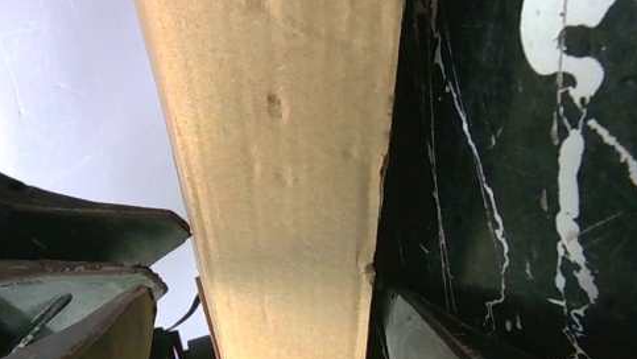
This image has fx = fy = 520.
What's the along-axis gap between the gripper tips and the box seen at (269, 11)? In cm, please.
0.7 cm.
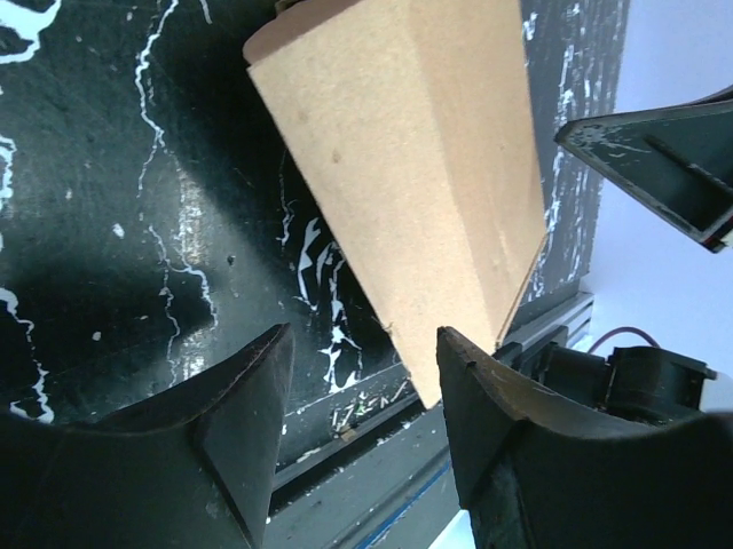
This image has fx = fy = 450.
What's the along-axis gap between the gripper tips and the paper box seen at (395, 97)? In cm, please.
5.0 cm.
